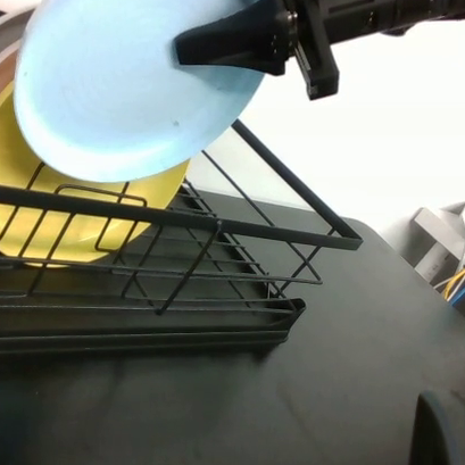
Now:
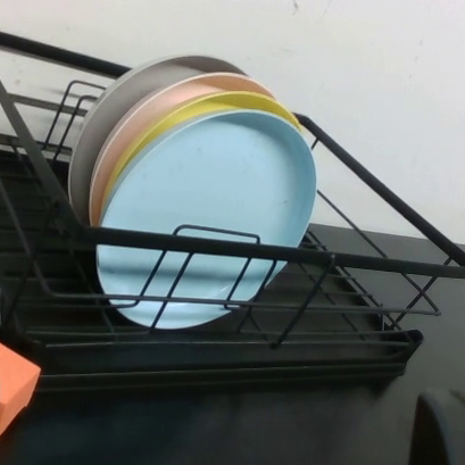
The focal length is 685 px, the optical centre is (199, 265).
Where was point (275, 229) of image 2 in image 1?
[164, 192]
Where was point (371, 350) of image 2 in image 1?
[255, 317]
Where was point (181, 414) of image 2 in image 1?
[58, 380]
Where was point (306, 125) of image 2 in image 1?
hidden
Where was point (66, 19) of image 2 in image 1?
out of view
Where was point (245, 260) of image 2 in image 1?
[131, 224]
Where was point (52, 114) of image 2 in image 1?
out of view
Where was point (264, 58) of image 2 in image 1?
hidden
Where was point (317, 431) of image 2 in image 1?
[199, 396]
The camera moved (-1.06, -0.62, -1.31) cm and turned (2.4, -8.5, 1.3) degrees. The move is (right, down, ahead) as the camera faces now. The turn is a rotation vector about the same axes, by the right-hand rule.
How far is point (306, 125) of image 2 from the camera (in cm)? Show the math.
Same point in image 1: hidden, so can't triangulate
Depth ≈ 83.0 cm
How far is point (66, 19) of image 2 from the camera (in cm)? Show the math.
Same point in image 1: out of view, so can't triangulate
Depth ≈ 61.9 cm
